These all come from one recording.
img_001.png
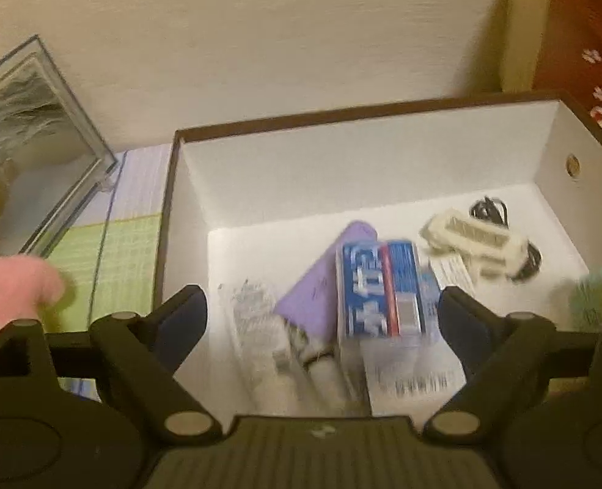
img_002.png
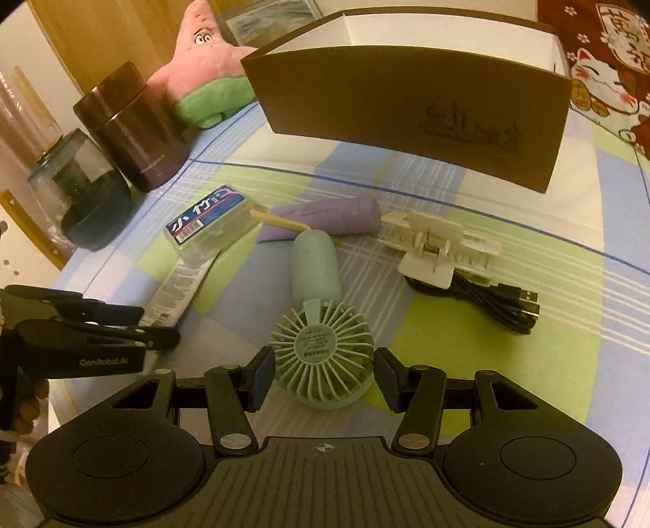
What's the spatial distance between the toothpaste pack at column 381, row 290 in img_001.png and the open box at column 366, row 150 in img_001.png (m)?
0.136m
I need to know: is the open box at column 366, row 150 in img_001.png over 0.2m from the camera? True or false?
True
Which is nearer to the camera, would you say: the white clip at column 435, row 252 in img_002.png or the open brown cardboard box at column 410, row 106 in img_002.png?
The white clip
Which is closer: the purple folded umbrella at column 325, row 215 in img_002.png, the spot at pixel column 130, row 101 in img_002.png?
The purple folded umbrella at column 325, row 215 in img_002.png
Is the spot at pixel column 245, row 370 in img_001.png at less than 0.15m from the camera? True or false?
False
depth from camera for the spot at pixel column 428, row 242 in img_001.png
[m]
0.394m
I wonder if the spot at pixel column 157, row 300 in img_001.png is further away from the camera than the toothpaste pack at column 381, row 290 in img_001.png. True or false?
False
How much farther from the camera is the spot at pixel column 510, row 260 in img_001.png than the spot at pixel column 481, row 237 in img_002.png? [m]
0.153m
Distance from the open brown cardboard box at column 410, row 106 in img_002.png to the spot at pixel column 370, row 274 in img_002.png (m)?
0.158m
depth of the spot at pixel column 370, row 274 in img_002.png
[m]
0.227m
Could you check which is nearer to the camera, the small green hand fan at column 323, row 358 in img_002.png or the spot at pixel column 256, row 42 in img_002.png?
The small green hand fan at column 323, row 358 in img_002.png
